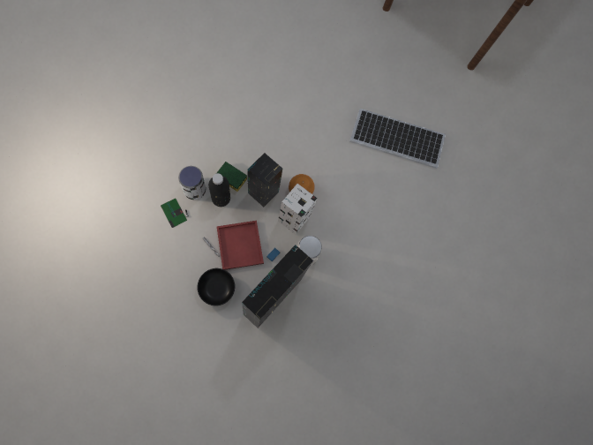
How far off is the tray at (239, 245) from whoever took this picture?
1.41 m

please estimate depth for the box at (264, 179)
1.28 m

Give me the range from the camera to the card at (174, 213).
1.42 m

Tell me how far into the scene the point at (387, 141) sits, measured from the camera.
1.56 m

